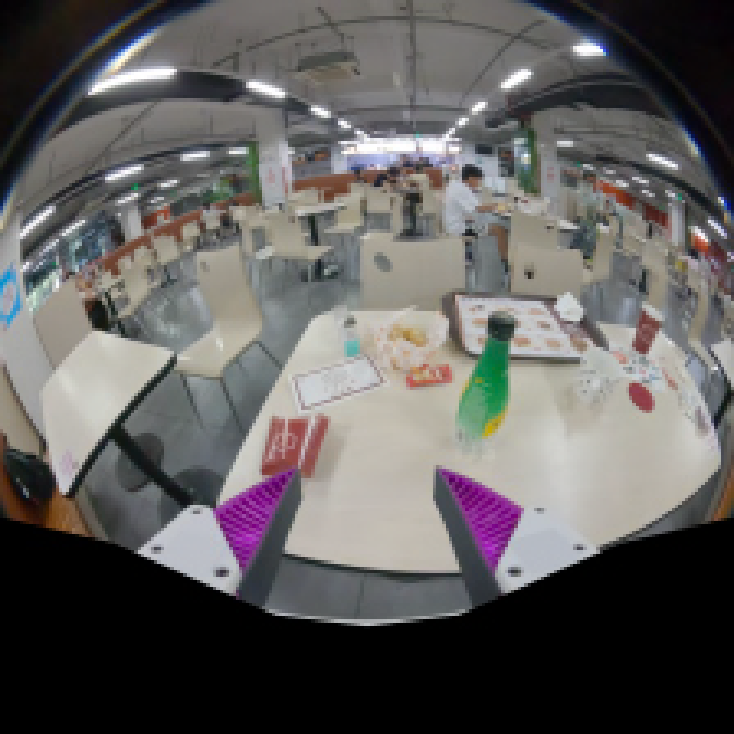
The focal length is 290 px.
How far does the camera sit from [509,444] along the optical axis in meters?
0.380

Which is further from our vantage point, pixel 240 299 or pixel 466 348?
pixel 240 299

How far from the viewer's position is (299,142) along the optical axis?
233.98 inches

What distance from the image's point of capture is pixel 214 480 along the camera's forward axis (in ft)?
3.789

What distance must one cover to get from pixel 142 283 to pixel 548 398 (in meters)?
3.354

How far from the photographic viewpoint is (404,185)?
3.610m

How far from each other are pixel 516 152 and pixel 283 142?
561.9 centimetres

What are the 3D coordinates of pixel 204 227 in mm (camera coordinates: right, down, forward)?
(-3789, -3180, 5237)

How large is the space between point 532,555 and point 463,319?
2.092 feet

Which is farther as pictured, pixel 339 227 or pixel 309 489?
pixel 339 227

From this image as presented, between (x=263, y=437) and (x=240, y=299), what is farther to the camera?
(x=240, y=299)

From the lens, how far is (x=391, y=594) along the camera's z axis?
0.828 m

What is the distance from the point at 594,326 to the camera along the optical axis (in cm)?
54.9

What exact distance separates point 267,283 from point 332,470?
10.407ft

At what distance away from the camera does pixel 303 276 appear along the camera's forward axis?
10.309 ft

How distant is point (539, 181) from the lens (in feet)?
14.482

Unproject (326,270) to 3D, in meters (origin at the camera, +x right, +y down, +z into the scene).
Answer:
(-0.477, -1.061, 3.054)

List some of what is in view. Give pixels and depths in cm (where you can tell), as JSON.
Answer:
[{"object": "seated person", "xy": [466, 204], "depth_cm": 206.5}, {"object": "pale round bowl", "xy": [407, 335], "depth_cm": 54.4}, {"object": "green translucent plastic bottle", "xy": [489, 385], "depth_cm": 28.1}, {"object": "red flat packet", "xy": [296, 444], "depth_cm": 37.5}, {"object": "small clear bottle", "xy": [352, 335]}, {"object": "printed sheet", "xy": [519, 326]}]
